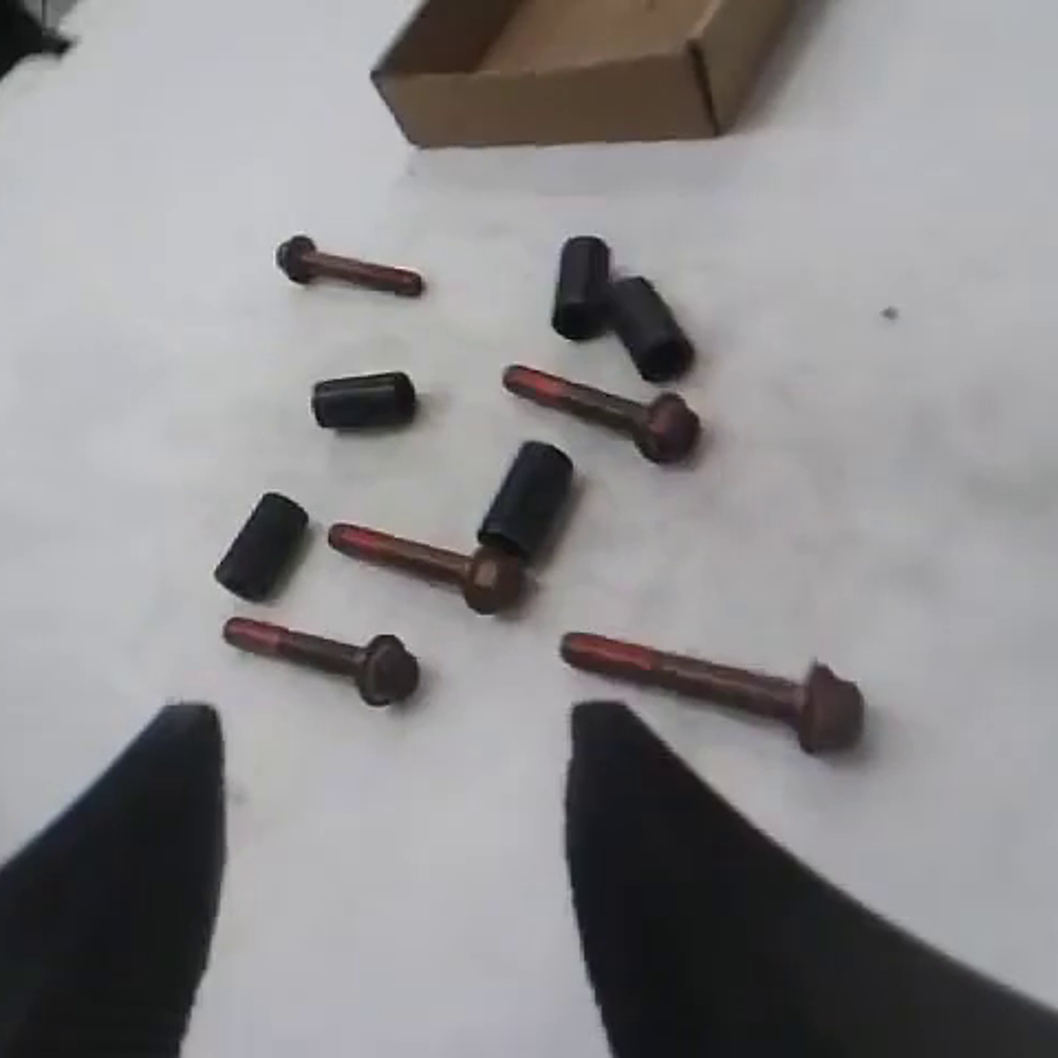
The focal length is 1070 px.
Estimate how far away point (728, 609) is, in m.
0.277
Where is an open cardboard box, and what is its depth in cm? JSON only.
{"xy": [583, 67], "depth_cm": 39.9}
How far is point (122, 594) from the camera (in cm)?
38.6
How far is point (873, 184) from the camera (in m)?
0.346
